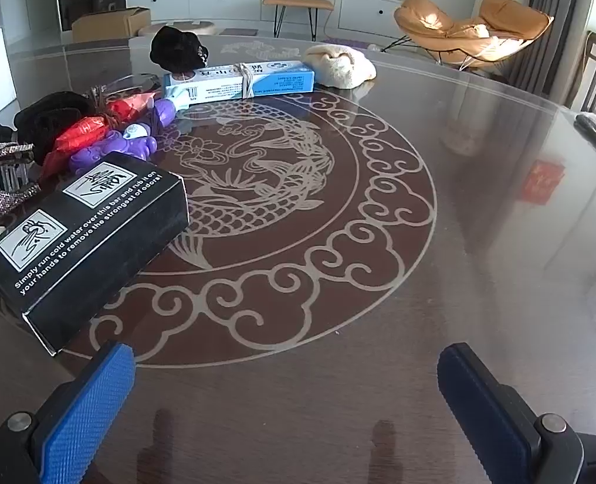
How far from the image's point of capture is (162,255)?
0.574ft

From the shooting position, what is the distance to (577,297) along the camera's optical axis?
179mm

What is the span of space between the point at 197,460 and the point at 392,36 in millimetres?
2842

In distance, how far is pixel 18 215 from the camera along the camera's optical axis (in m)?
0.184

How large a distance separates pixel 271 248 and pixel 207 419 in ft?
0.303

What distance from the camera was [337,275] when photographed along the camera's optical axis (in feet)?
0.579

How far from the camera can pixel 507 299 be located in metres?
0.174

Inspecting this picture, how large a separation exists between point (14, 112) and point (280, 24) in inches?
99.60

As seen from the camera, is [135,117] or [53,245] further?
[135,117]

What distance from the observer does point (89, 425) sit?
0.238ft

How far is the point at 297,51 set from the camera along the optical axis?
0.446m

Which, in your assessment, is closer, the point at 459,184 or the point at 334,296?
the point at 334,296

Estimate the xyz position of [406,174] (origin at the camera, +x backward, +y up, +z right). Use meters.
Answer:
(-0.248, 0.048, 0.078)

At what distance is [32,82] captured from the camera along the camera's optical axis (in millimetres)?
358

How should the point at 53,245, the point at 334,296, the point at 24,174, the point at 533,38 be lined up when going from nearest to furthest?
the point at 53,245 → the point at 334,296 → the point at 24,174 → the point at 533,38

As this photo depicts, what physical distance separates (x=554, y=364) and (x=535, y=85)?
2545 mm

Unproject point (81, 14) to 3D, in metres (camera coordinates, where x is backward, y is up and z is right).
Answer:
(-2.402, 2.117, -1.980)
